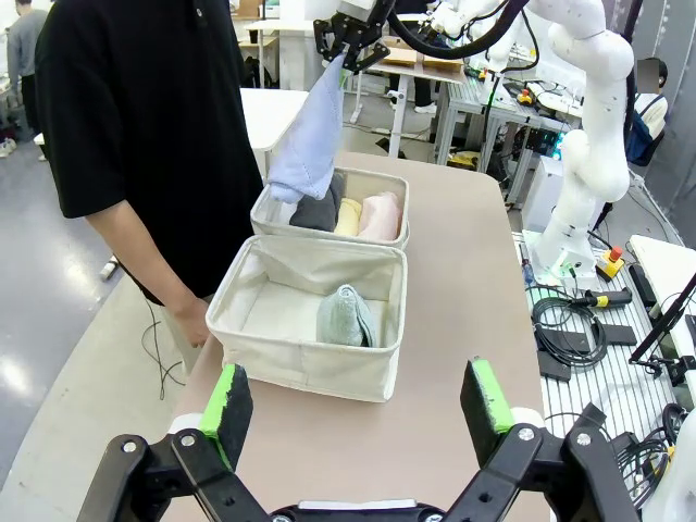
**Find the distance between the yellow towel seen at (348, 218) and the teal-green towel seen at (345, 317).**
In the real scene, the yellow towel seen at (348, 218) and the teal-green towel seen at (345, 317) are separated by 12.9 inches, point to point.

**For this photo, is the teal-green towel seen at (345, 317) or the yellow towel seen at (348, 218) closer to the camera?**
For the teal-green towel seen at (345, 317) versus the yellow towel seen at (348, 218), closer to the camera is the teal-green towel.

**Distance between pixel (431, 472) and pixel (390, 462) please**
The real-world distance between pixel (431, 472) and pixel (390, 462) is approximately 2.4 inches.

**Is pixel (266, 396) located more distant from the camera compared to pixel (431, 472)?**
yes

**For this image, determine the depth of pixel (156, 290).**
Pixel (156, 290) lies at roughly 25.2 inches from the camera.

